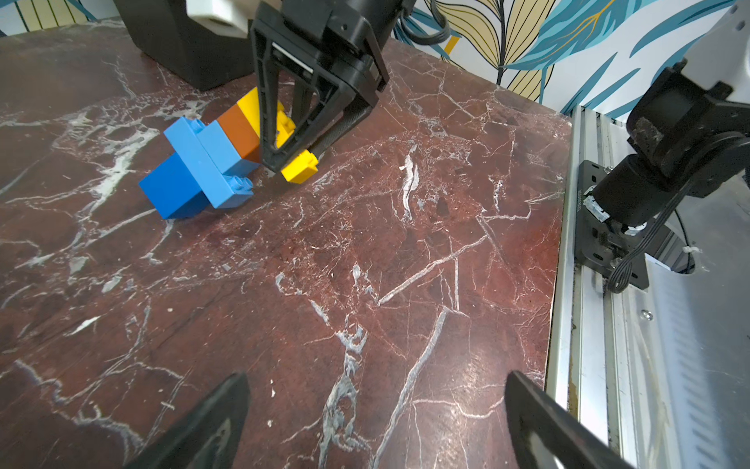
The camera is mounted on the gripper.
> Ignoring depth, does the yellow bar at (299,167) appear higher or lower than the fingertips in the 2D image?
higher
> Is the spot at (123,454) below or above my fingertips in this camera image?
below
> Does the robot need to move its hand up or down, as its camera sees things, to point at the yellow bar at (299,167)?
up
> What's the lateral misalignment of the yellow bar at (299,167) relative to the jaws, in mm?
left 59
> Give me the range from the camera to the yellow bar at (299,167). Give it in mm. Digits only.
204
